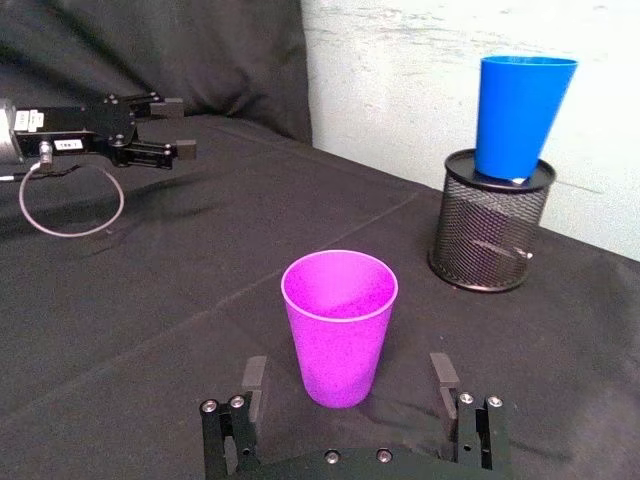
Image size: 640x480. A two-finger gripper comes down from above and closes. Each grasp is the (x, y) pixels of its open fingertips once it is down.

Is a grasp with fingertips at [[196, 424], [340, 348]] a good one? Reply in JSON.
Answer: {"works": false, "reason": "slips"}

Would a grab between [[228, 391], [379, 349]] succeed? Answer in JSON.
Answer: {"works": false, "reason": "finger_hits_object"}

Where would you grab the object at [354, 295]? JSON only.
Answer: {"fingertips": [[264, 316], [412, 320]]}

